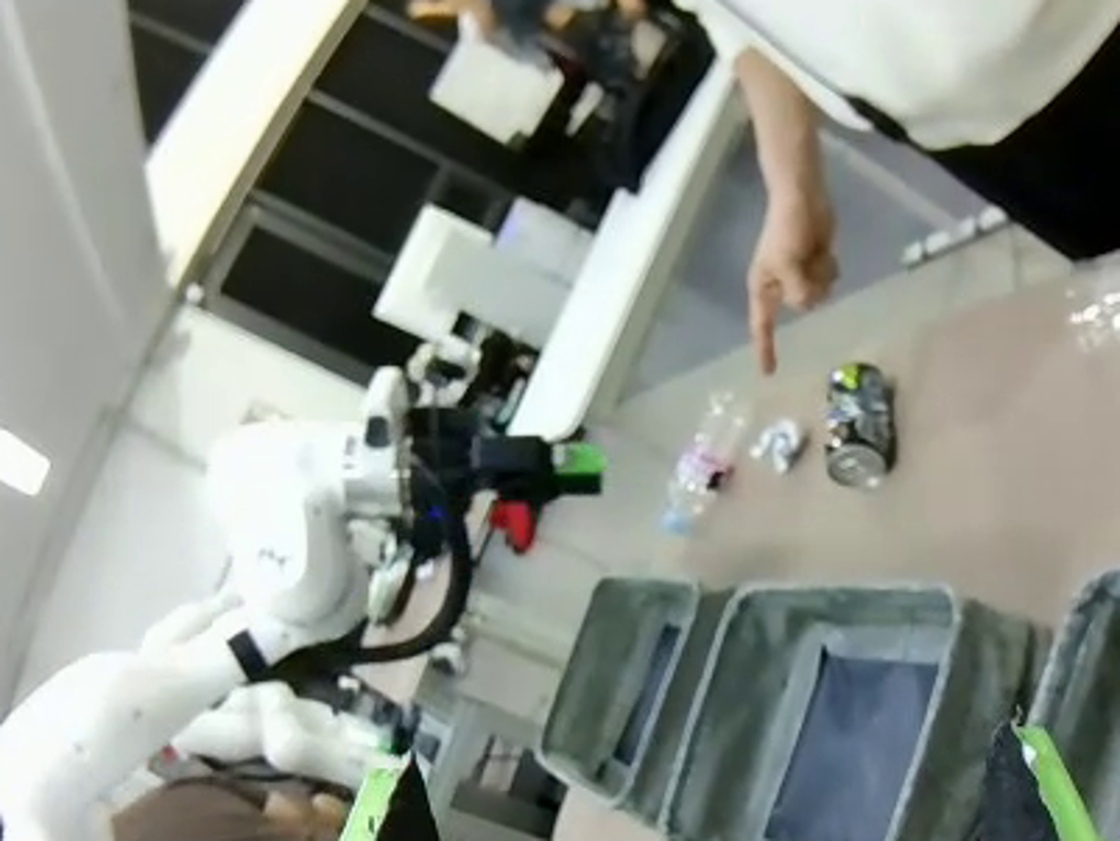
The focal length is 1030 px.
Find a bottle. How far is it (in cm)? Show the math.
Location: (702, 470)
Endpoints: (672, 531), (737, 401)
Size in the image = √((737 − 672)² + (531 − 401)²) = 145 px
True size ≈ 16.8 cm
Depth = focal length × true size ÷ size in the image = 1030 × 16.8 ÷ 145 = 119.3 cm
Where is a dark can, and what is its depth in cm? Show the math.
Location: (858, 409)
Endpoints: (825, 426), (895, 426)
Size in the image = 895 − 825 = 70 px
True size ≈ 6.1 cm
Depth = focal length × true size ÷ size in the image = 1030 × 6.1 ÷ 70 = 89.8 cm
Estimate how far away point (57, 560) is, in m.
5.318
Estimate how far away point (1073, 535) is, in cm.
62.7
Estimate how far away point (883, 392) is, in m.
0.902
